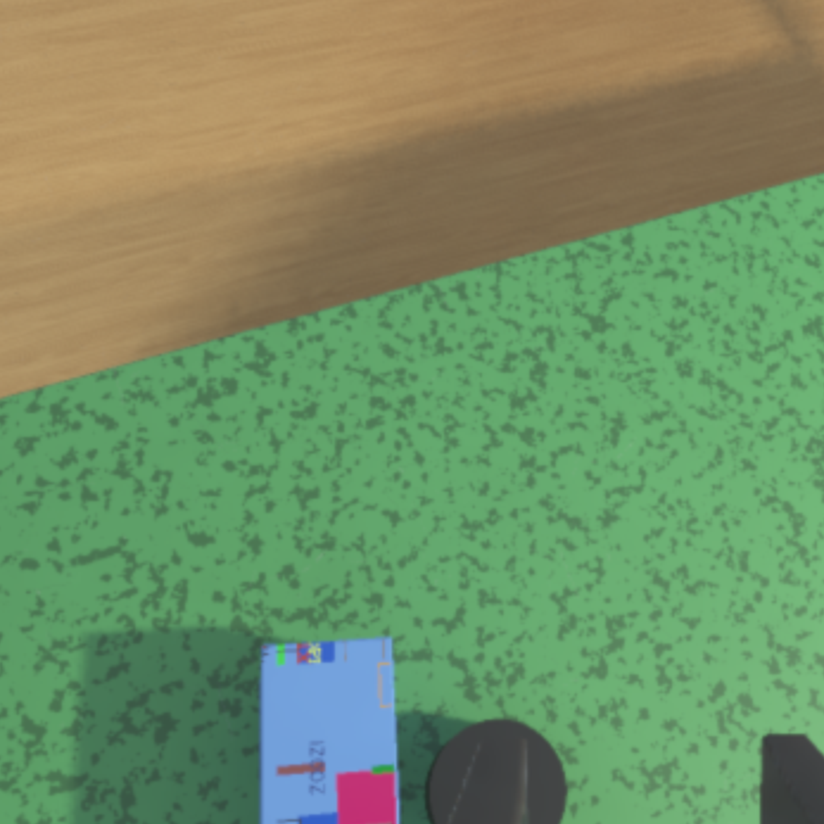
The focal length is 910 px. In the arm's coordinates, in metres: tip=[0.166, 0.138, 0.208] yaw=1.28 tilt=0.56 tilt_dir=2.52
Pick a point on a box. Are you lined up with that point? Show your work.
Box: at (328, 808)
Where the gripper would land: (470, 807)
Error right in the image ≈ -0.051 m
Error up in the image ≈ -0.001 m
Image right, in the arm's axes = (cos(yaw), sin(yaw)) = (cos(1.28), sin(1.28)) = (0.287, 0.958)
Image up, in the arm's axes = (-sin(yaw), cos(yaw)) = (-0.958, 0.287)
Move = error right × image right + error up × image up = -0.051 × (0.287, 0.958) + (-0.001) × (-0.958, 0.287) = (-0.014, -0.049) m
Target = tip + move = (0.166, 0.138) + (-0.014, -0.049) = (0.152, 0.089) m
Length of the move = √((-0.014)² + (-0.049)²) = 0.051 m
Lined up (within 0.02 m)? 0.051 ≥ 0.02, so no
